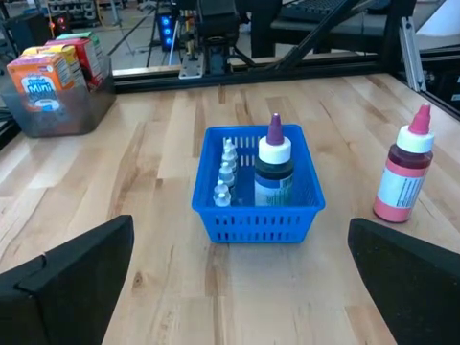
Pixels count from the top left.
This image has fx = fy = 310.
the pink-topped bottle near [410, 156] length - 11.8 cm.
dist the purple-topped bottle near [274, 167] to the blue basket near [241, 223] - 5.9 cm.
